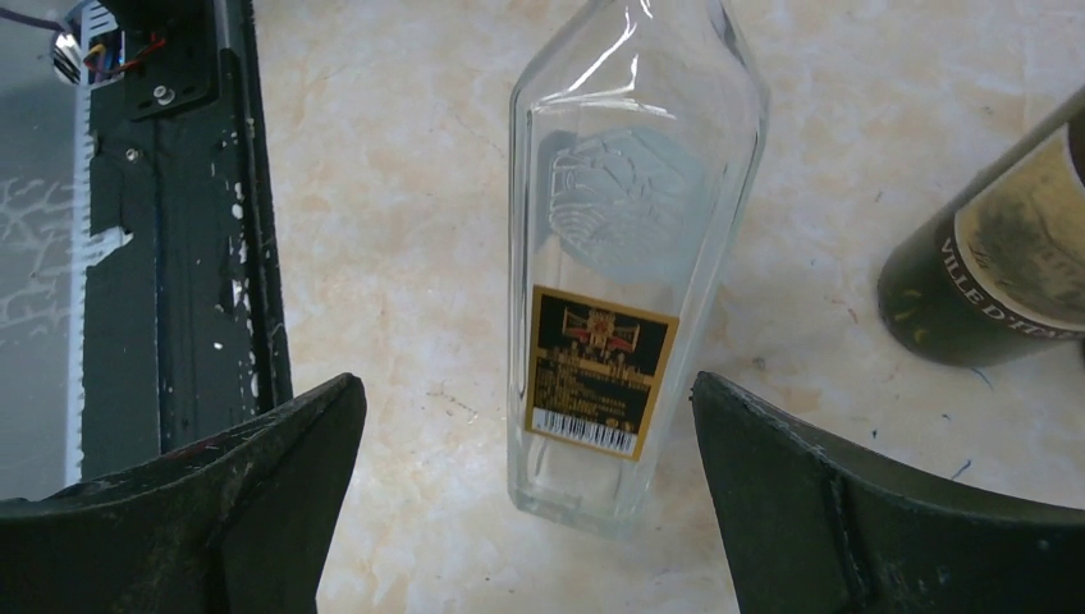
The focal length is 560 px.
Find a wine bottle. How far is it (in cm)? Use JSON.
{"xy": [639, 92], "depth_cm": 13.1}
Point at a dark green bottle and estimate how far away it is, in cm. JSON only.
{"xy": [982, 284], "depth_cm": 20.5}
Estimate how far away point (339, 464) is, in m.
0.128
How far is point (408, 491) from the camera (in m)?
0.305
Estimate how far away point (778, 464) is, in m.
0.098
